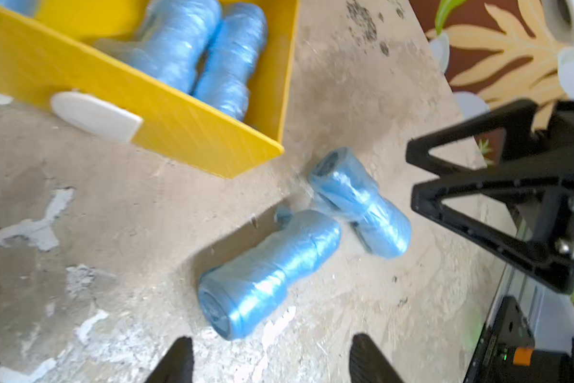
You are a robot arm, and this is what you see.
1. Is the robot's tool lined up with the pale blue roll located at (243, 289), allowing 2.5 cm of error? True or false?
False
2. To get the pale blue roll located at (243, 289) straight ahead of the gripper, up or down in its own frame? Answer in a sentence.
In the gripper's frame, the vertical direction toward the pale blue roll located at (243, 289) is down.
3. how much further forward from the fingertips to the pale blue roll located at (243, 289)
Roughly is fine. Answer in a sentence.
The along-axis distance from the fingertips to the pale blue roll located at (243, 289) works out to 7 cm.
